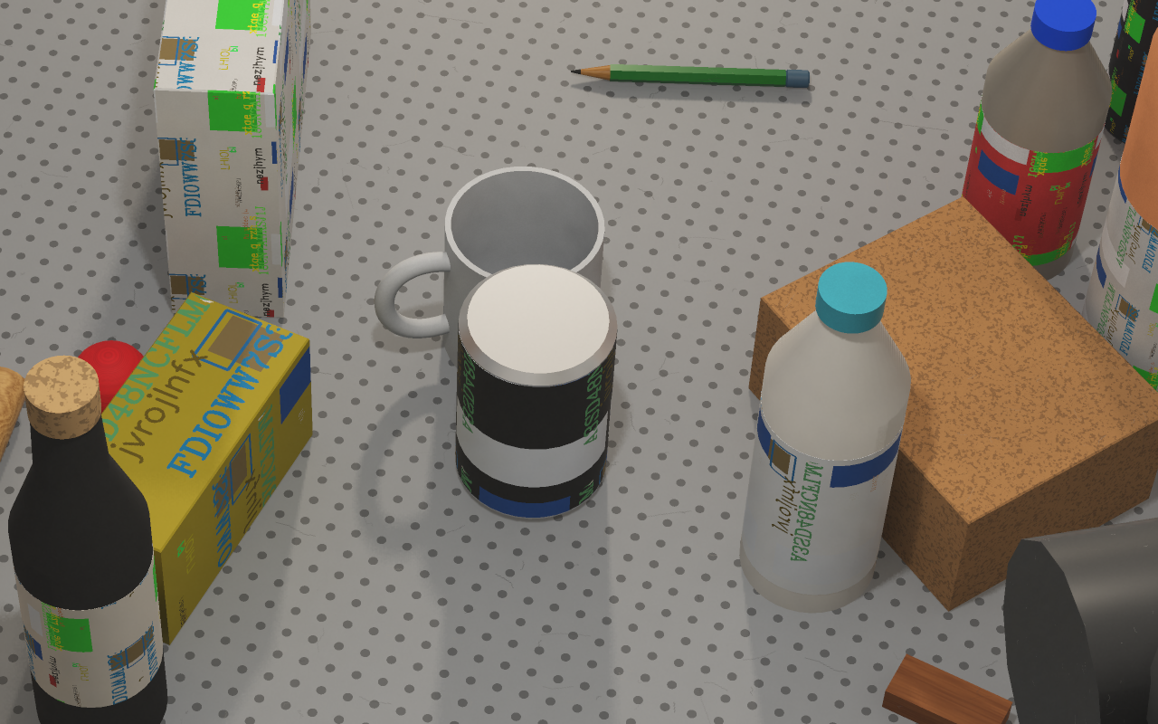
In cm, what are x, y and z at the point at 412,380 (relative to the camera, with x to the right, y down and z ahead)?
(-8.3, 0.9, 159.0)

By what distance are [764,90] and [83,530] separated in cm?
55.3

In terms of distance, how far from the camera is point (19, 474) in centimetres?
154.2

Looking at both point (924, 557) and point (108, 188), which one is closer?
point (924, 557)

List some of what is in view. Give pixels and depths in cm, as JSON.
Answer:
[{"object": "bottle", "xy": [825, 448], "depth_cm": 141.3}, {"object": "box", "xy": [990, 402], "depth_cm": 150.6}]

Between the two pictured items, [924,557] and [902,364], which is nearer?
[902,364]

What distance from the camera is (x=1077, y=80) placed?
1.552 meters

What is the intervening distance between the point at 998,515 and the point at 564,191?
0.898ft

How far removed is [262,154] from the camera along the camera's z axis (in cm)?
151.9

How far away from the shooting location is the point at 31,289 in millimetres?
1617

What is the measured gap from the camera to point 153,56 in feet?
5.663

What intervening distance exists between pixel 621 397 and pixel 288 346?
0.182m

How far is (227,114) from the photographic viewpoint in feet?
4.914

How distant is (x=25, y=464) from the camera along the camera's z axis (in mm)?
1546

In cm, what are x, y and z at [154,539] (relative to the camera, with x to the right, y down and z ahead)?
(-19.1, 8.0, 142.9)

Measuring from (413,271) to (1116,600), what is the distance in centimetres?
67.0

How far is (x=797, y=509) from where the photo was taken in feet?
4.765

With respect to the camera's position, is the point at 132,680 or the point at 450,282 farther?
the point at 450,282
